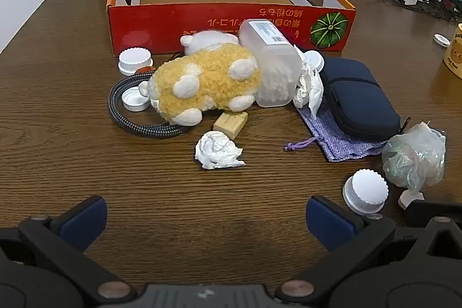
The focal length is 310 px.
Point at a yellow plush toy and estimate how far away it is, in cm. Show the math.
Pixel: (205, 81)
Opposite edges: (164, 118), (242, 47)
Span in the image = sqrt((242 - 164)**2 + (118 - 47)**2) = 105 px
Actual span ~ 9.6 cm
Distance from the camera = focal length * actual span / span in the image = 310 * 9.6 / 105 = 28.3 cm
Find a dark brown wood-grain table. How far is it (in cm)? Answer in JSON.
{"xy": [41, 133], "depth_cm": 28.7}
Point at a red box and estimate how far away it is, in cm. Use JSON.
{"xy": [230, 25], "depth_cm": 37.5}
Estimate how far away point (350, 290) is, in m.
0.055
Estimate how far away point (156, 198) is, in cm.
24.4
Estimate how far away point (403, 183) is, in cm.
23.7
